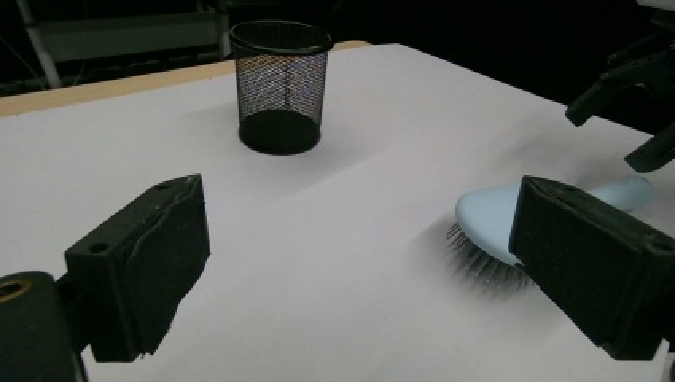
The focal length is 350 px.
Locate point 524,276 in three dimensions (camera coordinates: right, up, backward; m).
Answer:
(0.133, -0.061, -0.245)

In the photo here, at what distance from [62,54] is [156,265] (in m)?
1.751

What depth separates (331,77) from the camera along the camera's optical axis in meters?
0.499

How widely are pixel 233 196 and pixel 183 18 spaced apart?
162.8 cm

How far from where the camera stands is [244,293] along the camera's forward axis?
20.9 cm

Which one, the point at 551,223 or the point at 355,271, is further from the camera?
the point at 355,271

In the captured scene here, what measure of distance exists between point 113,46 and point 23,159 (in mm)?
1471

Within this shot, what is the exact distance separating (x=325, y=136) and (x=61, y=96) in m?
0.321

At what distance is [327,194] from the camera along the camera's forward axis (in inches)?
11.43

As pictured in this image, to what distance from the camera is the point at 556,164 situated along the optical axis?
0.380 m

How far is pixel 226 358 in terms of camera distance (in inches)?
7.01

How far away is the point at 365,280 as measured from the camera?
0.744 ft

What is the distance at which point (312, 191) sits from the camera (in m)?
0.292

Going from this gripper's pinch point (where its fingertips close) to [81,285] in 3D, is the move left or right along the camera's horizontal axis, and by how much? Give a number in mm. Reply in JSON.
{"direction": "left", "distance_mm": 54}

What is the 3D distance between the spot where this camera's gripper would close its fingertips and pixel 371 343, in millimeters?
118

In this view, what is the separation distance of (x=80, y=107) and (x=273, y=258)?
28.5cm

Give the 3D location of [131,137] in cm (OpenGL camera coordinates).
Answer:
(-19.3, 5.0, -32.2)

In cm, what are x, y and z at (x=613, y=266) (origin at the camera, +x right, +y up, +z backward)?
(5.5, -1.5, -6.8)

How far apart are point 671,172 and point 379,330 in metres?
0.419

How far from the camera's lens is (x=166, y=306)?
7.2 centimetres

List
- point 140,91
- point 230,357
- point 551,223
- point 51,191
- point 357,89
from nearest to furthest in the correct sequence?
point 551,223, point 230,357, point 51,191, point 140,91, point 357,89

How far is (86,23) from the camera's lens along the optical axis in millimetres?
1369

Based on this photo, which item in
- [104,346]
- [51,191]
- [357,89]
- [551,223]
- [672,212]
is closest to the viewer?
[104,346]

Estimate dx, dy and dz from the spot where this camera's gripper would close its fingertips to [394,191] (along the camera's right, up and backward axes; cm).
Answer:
(4.0, 0.1, -19.4)

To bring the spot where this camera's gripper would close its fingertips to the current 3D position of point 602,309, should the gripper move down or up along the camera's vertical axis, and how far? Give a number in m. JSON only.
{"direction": "down", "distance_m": 0.023}

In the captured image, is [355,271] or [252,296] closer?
[252,296]

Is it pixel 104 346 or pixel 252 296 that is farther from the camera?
pixel 252 296
